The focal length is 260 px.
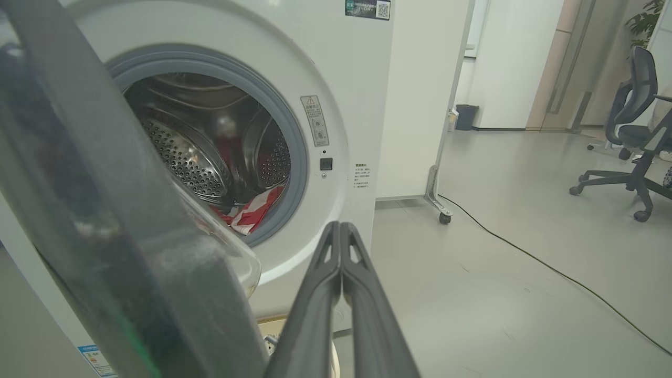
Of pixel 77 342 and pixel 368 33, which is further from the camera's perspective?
pixel 77 342

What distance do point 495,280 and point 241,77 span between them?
3.002ft

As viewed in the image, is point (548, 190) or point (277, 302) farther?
point (548, 190)

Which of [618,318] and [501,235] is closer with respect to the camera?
[618,318]

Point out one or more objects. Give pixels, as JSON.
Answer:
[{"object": "steel drum", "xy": [178, 158]}]

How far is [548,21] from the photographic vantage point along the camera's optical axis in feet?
8.94

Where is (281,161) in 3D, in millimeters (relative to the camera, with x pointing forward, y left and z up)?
(417, 92, 61)

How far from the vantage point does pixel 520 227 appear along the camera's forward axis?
44.84 inches

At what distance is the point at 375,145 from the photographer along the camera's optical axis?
39.8cm

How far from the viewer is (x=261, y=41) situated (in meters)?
0.29

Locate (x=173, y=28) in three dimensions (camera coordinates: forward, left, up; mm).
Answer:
(263, 175, 182)

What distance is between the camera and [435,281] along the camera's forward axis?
79.3 centimetres

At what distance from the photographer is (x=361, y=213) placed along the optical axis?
460mm

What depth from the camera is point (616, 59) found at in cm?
295.8

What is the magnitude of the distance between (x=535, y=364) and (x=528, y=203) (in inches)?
41.62

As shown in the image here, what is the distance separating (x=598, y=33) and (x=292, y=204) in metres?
4.43

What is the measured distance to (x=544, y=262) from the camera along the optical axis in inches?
36.10

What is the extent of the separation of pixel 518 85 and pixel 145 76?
3.86m
